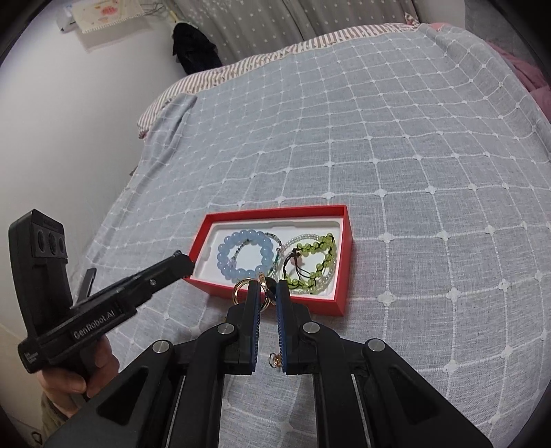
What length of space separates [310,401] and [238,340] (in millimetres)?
148

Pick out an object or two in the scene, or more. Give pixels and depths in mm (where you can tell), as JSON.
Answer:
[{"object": "grey checked bedspread", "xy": [396, 155], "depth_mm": 275}, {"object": "red box", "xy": [312, 305]}, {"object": "green bead bracelet", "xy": [315, 258]}, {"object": "wall", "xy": [69, 138]}, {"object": "small gold earring", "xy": [276, 360], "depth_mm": 184}, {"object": "blue bead bracelet", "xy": [227, 255]}]

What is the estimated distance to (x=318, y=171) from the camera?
0.322 meters

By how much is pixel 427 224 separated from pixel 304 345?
221mm

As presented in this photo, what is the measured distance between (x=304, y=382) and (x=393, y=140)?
37.9 cm

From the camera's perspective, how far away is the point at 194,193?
0.451 m

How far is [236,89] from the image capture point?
2.330ft

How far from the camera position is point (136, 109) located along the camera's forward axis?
4.841ft

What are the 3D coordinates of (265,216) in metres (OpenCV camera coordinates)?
(-0.005, -0.018, 0.242)

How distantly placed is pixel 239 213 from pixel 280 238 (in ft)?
0.202

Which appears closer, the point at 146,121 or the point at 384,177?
the point at 384,177

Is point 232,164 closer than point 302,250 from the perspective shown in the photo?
No

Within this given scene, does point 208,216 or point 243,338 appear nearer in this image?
point 243,338

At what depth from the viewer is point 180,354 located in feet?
0.201

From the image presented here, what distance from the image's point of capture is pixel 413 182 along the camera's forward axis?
0.237m

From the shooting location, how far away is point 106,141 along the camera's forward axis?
1263 mm

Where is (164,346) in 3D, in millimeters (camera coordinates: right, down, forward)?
(-38, 40, 60)

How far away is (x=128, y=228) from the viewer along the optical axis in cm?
52.8
